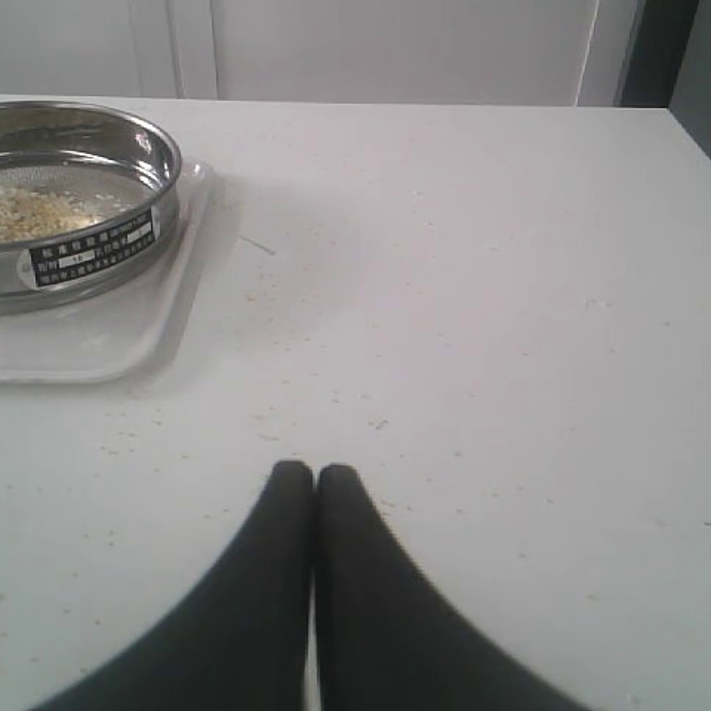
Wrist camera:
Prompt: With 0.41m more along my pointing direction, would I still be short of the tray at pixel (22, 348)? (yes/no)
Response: No.

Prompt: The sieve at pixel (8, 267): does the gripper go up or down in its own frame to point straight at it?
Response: Go down.

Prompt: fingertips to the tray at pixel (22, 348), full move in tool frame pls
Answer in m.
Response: Move 0.157m left, 0.083m down and 0.275m forward.

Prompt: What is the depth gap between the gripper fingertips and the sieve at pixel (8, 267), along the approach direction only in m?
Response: Roughly 0.282m ahead of the tips.

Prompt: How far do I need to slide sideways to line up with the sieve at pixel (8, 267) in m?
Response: It's 0.162m left.

